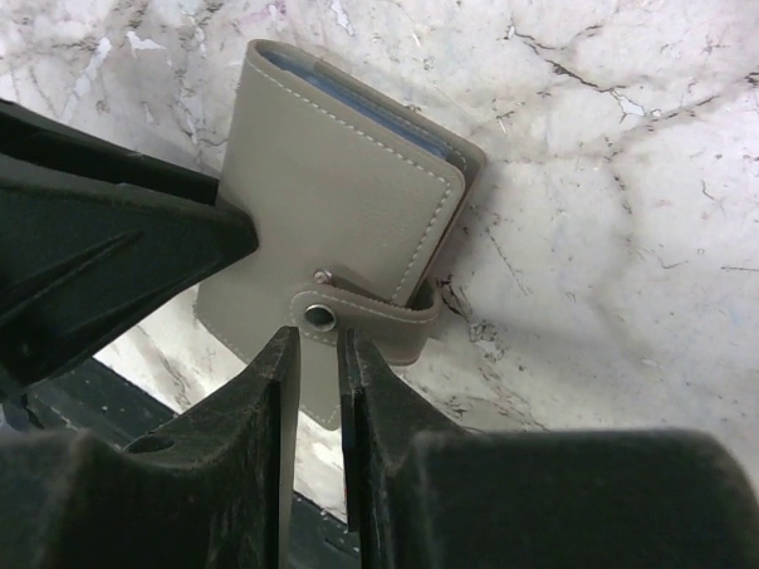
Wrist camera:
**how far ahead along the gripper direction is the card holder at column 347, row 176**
about 0.031 m

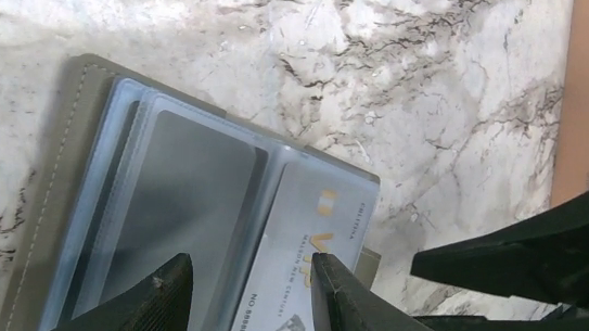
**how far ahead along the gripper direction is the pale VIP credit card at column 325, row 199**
about 0.056 m

